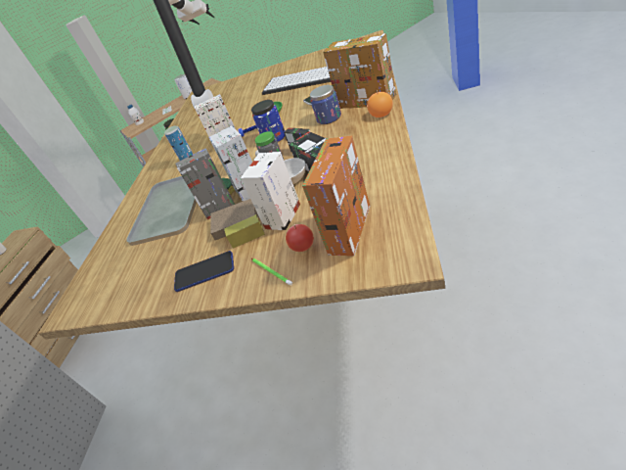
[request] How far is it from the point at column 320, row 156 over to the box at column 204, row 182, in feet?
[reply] 1.3 feet
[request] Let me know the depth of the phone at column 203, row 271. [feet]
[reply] 3.1 feet
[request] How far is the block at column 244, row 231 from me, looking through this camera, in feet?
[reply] 3.2 feet
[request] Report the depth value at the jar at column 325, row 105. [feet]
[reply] 4.2 feet
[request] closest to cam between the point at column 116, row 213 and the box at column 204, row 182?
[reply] the box at column 204, row 182
